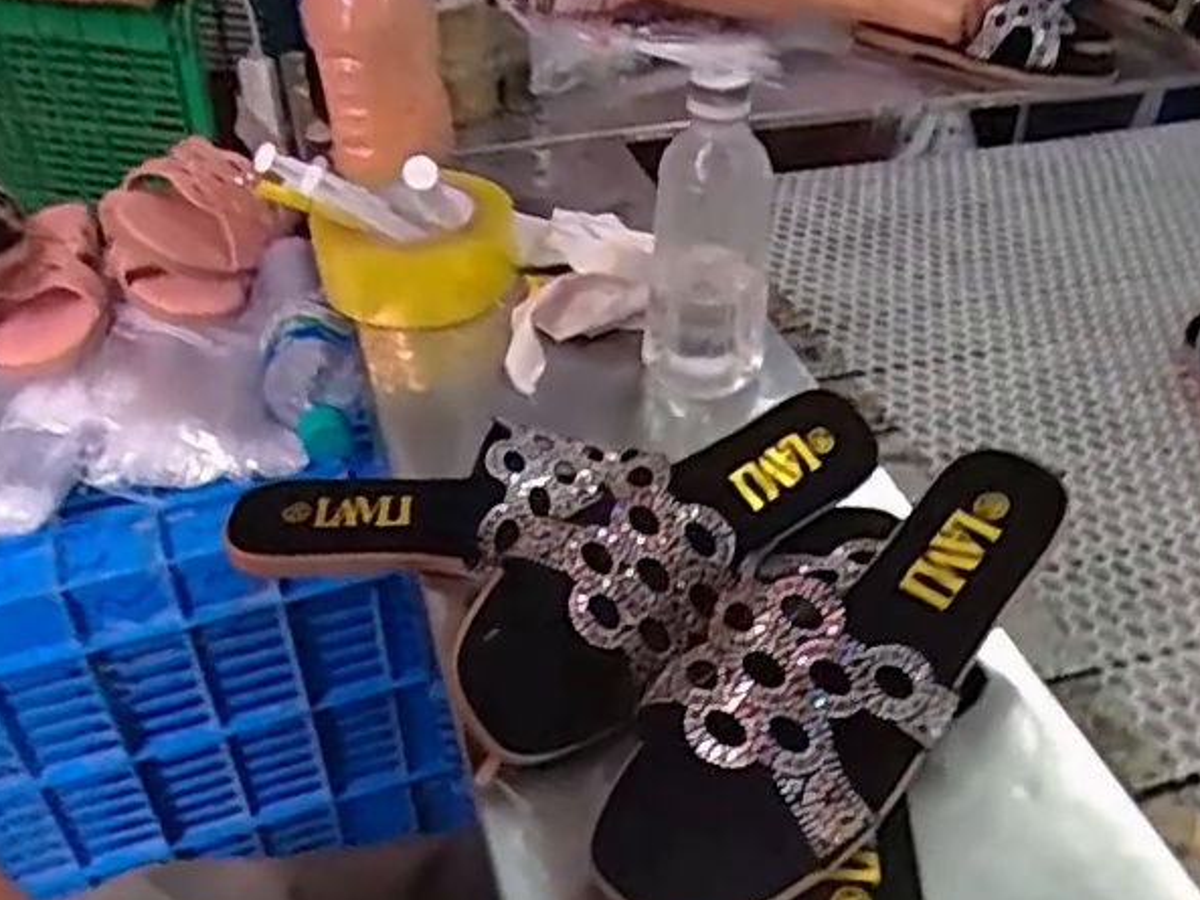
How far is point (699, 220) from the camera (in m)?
0.581
